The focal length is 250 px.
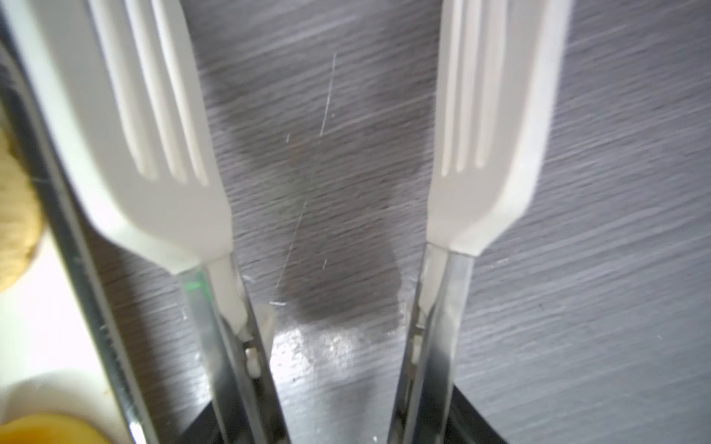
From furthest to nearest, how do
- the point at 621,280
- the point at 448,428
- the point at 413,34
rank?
the point at 621,280 > the point at 413,34 > the point at 448,428

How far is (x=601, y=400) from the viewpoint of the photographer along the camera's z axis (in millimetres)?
123

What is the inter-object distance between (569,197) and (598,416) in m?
0.107

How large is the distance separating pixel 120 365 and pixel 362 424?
0.105 metres

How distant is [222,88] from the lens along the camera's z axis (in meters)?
0.092

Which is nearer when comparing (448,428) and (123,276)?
(448,428)

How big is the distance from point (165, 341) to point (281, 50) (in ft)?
0.397

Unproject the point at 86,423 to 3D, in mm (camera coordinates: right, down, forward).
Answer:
(-110, 81, 108)

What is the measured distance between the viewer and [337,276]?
107 millimetres

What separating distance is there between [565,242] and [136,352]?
191mm

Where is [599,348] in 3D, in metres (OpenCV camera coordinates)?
(0.124, 0.055, 0.118)

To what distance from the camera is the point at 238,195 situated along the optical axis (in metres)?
0.099

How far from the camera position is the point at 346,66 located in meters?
0.093

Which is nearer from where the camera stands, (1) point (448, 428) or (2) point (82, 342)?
(1) point (448, 428)

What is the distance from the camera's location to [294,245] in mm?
104

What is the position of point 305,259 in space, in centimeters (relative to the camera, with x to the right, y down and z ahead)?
(-1.4, 1.4, 10.5)

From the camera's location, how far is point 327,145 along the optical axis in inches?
3.84

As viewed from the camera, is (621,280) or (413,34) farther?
(621,280)

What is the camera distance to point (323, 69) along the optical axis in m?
0.093

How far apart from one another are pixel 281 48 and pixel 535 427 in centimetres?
19.8

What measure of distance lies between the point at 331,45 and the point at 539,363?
0.160 m

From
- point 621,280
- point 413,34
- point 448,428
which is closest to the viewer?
point 448,428

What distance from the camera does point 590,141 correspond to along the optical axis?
0.101m
